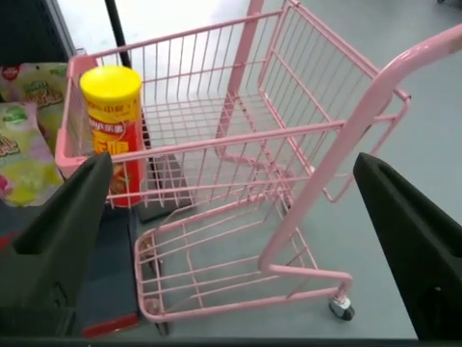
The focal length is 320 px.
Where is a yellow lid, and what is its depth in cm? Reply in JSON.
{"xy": [111, 82], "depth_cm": 35.8}
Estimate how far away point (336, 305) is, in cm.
97.6
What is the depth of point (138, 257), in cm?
97.3
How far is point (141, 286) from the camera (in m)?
0.91
